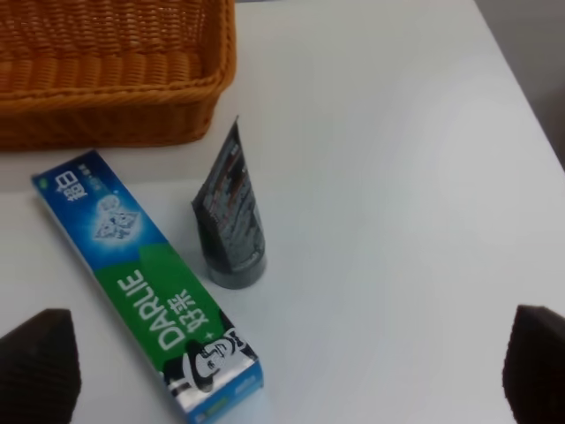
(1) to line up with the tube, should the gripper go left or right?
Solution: Left.
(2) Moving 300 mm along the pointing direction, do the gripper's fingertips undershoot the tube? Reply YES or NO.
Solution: NO.
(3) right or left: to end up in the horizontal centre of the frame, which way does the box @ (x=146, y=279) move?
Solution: Right.
